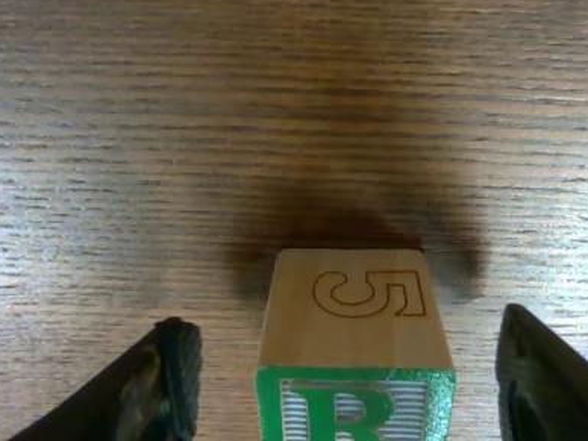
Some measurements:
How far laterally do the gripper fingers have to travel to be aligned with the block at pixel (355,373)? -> 0.2 inches right
